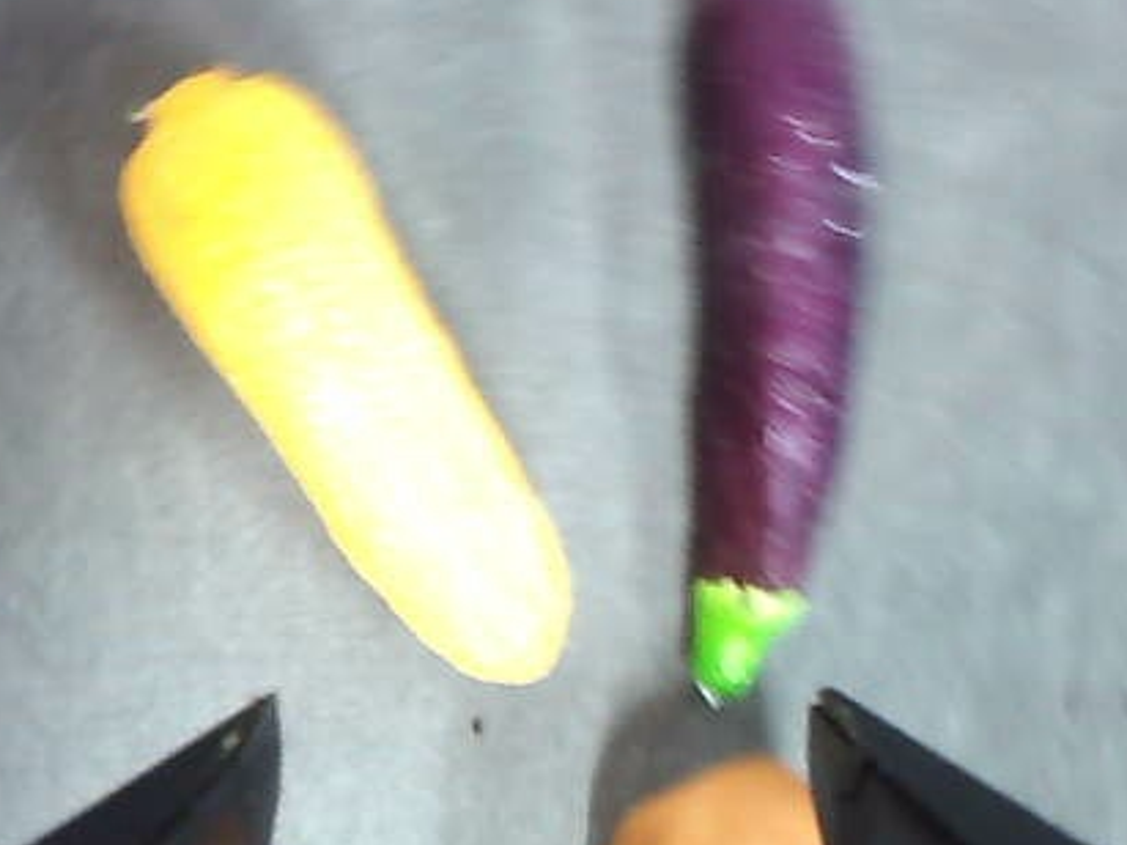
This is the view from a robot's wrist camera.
Suppose another picture is butted against this photo's right edge. Is the yellow corn cob nearer that shared border than the opposite edge?
no
If I drag the eggplant straight away from the yellow corn cob, which way does it move in the image, right or left?
right
